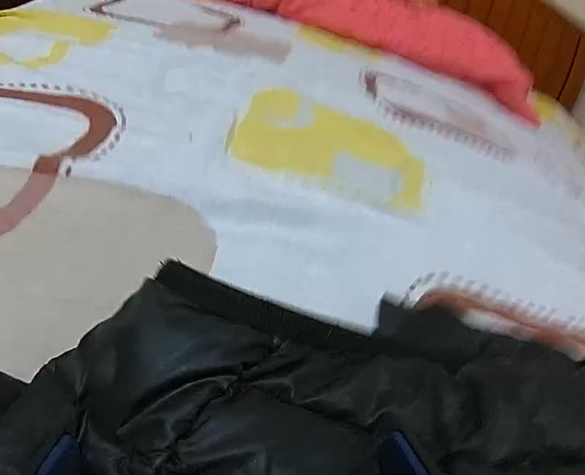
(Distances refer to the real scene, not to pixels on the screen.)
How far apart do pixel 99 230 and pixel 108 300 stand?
4.9 centimetres

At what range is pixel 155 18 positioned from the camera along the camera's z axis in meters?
0.59

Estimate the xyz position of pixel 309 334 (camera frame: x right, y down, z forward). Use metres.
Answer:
(0.006, 0.030, 0.138)

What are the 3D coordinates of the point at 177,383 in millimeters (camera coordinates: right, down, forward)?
(-30, 39, 111)

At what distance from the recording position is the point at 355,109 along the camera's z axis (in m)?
0.49

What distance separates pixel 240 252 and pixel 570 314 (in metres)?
0.28

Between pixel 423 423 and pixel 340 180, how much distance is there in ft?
0.75

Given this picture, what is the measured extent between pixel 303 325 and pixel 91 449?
7.4 cm

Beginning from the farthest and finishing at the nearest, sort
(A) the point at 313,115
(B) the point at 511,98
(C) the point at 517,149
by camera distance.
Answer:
(B) the point at 511,98 → (C) the point at 517,149 → (A) the point at 313,115

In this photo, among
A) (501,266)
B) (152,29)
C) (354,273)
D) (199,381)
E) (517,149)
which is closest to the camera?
(199,381)

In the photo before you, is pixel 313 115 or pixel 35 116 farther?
pixel 313 115

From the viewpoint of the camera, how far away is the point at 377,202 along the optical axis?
1.078ft

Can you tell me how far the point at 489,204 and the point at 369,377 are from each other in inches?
13.19

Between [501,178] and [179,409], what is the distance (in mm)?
490

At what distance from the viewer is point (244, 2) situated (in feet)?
2.80

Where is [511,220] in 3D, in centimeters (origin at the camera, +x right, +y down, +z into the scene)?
(21.6, -2.5, 40.5)

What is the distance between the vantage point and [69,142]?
10.57 inches

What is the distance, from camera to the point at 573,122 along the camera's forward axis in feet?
4.01

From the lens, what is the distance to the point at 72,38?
0.44 metres

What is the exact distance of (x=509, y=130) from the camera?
29.49 inches

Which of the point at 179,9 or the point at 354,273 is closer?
the point at 354,273

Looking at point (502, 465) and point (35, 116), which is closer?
point (502, 465)

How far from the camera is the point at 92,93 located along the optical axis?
33.6 cm
